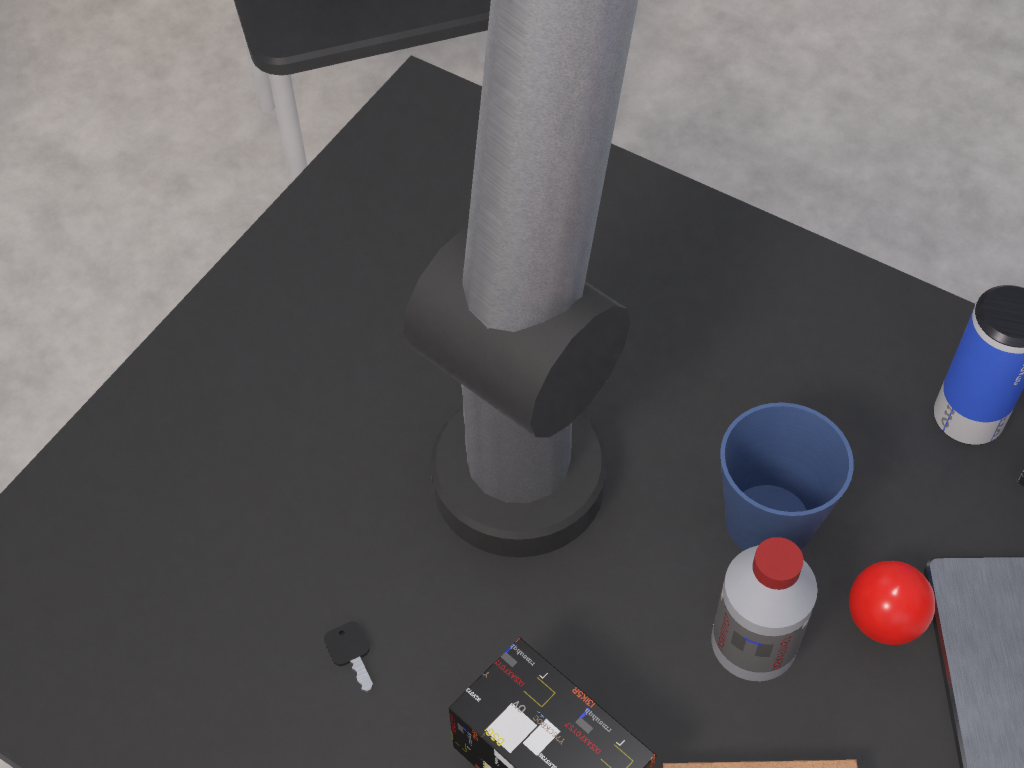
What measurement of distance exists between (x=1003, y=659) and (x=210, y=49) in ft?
6.29

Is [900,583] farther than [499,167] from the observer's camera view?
Yes

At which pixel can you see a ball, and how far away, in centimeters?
(892, 602), 97.0 centimeters

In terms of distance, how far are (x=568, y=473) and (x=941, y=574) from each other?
10.64 inches

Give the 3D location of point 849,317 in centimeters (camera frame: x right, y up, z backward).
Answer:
(26.9, 5.3, -116.8)

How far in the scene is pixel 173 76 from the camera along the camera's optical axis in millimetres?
2494

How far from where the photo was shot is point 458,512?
3.393 feet

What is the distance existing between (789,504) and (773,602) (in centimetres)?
16.2

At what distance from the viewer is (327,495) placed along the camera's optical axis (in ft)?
3.55

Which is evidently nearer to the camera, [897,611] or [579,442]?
[897,611]

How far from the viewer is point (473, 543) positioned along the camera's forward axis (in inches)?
41.28

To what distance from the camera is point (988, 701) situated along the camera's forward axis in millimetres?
974

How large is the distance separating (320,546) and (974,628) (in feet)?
1.51

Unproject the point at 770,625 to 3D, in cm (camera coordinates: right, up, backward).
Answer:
(16.3, -15.2, -92.6)

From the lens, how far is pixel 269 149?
2397 mm

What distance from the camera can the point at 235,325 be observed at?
1.17 meters

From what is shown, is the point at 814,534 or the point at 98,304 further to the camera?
the point at 98,304

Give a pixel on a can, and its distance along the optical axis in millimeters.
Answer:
(985, 369), 1022 millimeters

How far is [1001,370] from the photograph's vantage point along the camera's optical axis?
39.98 inches
